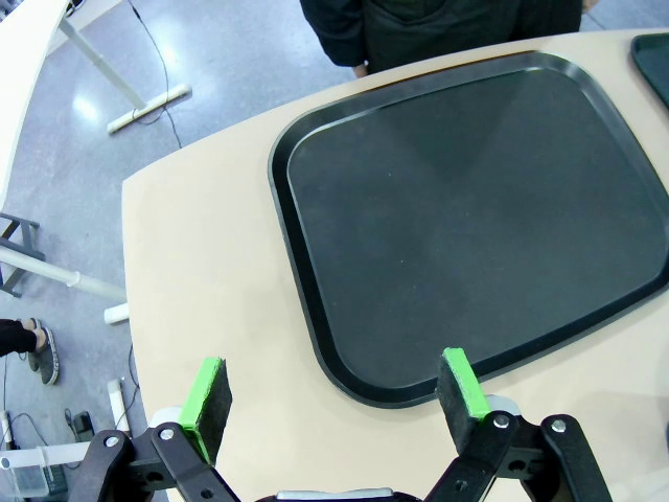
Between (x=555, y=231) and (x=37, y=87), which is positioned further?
(x=37, y=87)

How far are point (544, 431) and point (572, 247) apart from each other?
231mm

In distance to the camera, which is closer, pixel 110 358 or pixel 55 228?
pixel 110 358

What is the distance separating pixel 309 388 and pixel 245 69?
65.41 inches

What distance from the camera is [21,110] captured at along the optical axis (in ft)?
1.68

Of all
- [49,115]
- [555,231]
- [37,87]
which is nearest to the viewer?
[555,231]

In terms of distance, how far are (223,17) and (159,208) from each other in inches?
76.26

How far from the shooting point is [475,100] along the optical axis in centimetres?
31.9

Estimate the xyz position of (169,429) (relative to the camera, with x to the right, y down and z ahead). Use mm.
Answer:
(-43, 45, 86)

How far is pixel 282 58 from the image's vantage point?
1.54m

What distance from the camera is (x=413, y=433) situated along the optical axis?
0.25 m

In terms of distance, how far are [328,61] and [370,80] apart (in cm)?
132.0

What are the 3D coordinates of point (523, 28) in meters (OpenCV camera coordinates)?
(0.257, -0.310, 0.402)

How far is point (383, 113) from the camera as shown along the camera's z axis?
33.1 cm

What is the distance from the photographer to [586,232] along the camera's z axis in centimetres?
26.6

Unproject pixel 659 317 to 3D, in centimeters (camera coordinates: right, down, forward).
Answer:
(27.8, 5.2, 23.4)

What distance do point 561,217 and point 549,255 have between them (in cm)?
3.7

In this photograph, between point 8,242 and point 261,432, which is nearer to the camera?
point 261,432

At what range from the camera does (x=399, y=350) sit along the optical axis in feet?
0.89

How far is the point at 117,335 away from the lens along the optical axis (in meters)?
1.33

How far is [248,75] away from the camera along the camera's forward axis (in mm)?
1554

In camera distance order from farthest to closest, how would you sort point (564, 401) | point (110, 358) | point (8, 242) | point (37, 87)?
point (37, 87) → point (8, 242) → point (110, 358) → point (564, 401)

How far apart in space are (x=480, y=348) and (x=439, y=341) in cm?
3.1
